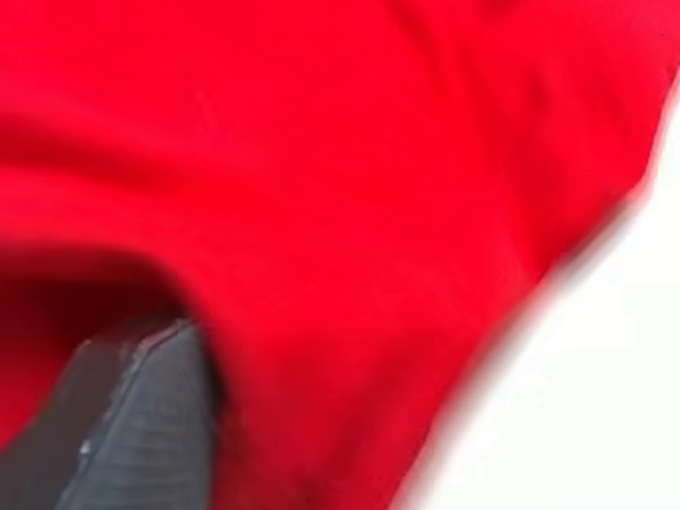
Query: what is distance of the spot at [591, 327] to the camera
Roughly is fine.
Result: 16 cm.
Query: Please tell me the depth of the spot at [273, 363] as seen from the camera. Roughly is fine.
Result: 9 cm.
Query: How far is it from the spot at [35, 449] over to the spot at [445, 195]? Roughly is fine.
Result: 9 cm.
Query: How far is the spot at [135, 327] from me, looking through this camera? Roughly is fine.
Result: 8 cm.
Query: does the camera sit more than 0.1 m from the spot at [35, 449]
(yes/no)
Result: No.
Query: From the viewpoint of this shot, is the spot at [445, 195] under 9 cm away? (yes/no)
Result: No.
